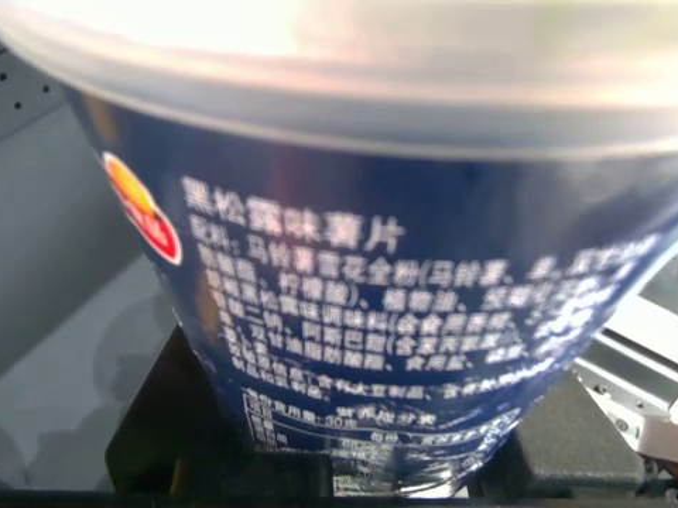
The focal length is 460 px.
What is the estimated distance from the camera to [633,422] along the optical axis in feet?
1.329

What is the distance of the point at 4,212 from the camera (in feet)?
0.937

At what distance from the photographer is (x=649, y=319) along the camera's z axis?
1.491ft

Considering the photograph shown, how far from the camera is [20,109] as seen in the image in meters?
0.326

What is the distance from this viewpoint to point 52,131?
33.2 cm

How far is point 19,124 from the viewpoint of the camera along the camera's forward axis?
33.5 cm

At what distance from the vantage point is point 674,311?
1.539 feet

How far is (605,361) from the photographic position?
1.438 ft
